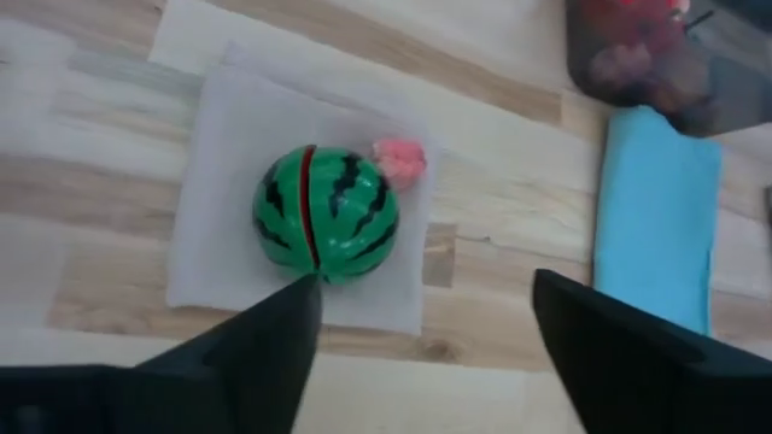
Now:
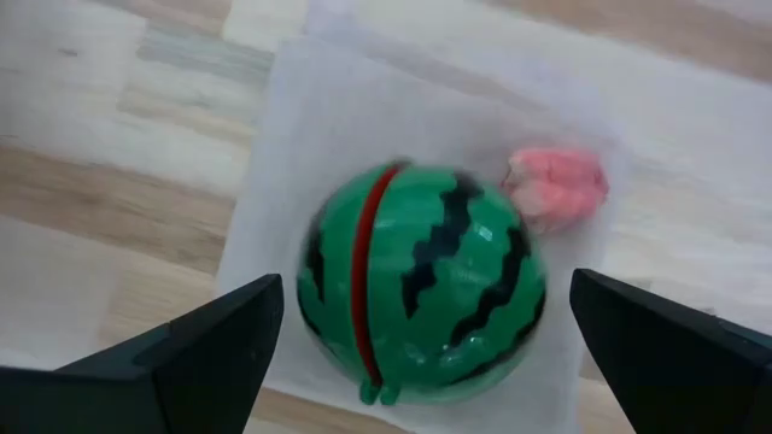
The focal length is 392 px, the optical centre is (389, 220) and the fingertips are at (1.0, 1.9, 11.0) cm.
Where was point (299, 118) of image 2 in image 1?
[230, 122]
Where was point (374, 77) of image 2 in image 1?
[282, 96]
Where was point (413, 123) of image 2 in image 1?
[309, 125]
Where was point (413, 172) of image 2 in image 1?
[322, 150]
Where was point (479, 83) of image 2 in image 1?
[348, 101]
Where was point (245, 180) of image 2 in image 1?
[188, 165]
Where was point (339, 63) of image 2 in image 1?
[257, 85]
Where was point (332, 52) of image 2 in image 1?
[251, 78]
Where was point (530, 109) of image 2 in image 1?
[379, 117]
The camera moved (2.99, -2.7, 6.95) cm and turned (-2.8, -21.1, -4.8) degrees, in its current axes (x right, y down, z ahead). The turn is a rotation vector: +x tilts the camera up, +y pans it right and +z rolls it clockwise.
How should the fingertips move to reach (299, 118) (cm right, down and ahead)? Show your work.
In image 1: (230, 122)
Lens distortion: small
Corrected for the turn = (230, 122) rotated by (2.8, 21.1, 4.8) degrees = (390, 102)
Shift in x = 390 − 299 = 91 px
Pixels from centre = 390 − 389 = 1 px
Depth = (focal length × move right − pixels from centre × move ahead) / shift = (392 × 2.99 − 1 × 6.95) / 91 = (1172.08 − 6.95) / 91 = 1165.13 / 91 = 12.8 cm
Right of the camera = (x − centre x) × depth / focal length = (299 − 389) × 12.8 / 392 = -2.9 cm
Down from the camera = (y − centre y) × depth / focal length = (118 − 220) × 12.8 / 392 = -3.3 cm
From the fingertips = (right, down, depth) − fingertips = (-2.9, -3.3, 12.8) − (1.0, 1.9, 11.0) = (-3.9, -5.2, 1.8) cm
Between the fingers? no
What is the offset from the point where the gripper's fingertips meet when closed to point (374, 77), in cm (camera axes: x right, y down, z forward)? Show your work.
In image 1: (282, 96)
Lens distortion: small
Corrected for the turn = (282, 96) rotated by (2.8, 21.1, 4.8) degrees = (440, 76)
Shift in x = 440 − 374 = 66 px
Pixels from centre = 440 − 389 = 51 px
Depth = (focal length × move right − pixels from centre × move ahead) / shift = (392 × 2.99 − 51 × 6.95) / 66 = (1172.08 − 354.45) / 66 = 817.63 / 66 = 12.4 cm
Right of the camera = (x − centre x) × depth / focal length = (374 − 389) × 12.4 / 392 = -0.5 cm
Down from the camera = (y − centre y) × depth / focal length = (77 − 220) × 12.4 / 392 = -4.5 cm
From the fingertips = (right, down, depth) − fingertips = (-0.5, -4.5, 12.4) − (1.0, 1.9, 11.0) = (-1.5, -6.4, 1.4) cm
Between the fingers? no
